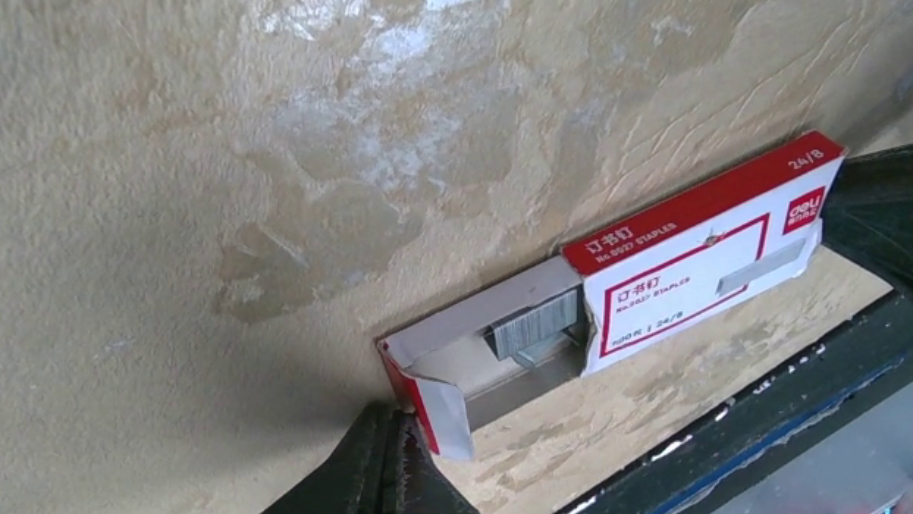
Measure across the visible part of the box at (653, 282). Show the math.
True size ≈ 10.8 cm
Edges: (409, 406), (826, 195)
Size in the image = √((826 − 409)² + (406 − 195)²) = 467 px
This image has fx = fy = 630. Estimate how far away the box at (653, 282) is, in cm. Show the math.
Depth = focal length × true size ÷ size in the image = 630 × 10.8 ÷ 467 = 14.6 cm
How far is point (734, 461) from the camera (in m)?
0.29
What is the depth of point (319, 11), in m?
0.08
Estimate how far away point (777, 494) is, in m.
0.38
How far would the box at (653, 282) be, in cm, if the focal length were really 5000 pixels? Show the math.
Depth = focal length × true size ÷ size in the image = 5000 × 10.8 ÷ 467 = 115.6 cm
